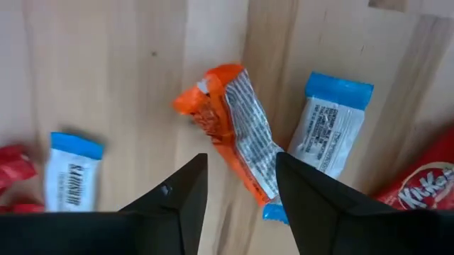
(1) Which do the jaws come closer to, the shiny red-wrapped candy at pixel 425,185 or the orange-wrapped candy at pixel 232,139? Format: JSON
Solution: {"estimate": "orange-wrapped candy"}
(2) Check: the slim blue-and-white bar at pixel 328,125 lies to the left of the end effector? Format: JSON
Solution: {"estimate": false}
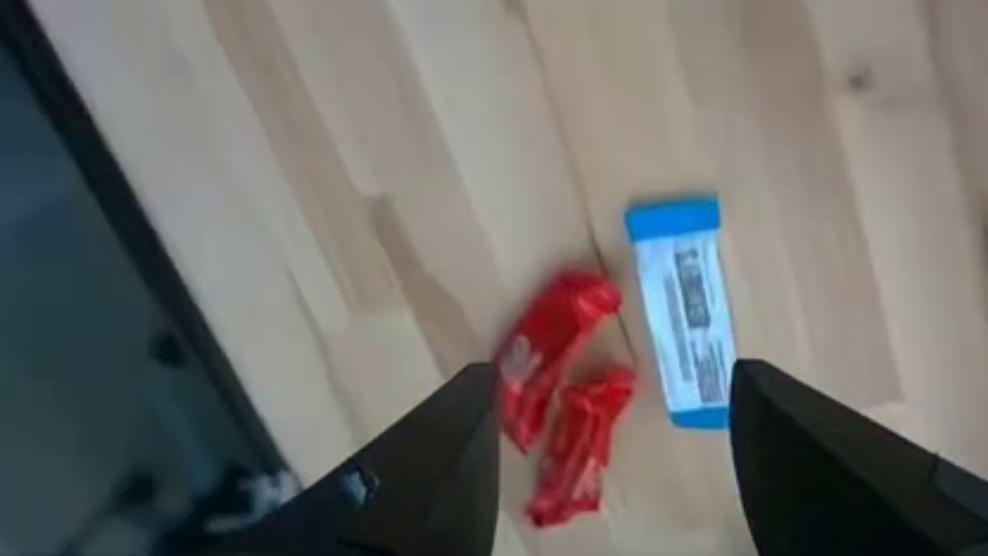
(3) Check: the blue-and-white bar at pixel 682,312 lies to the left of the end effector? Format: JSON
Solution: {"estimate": false}
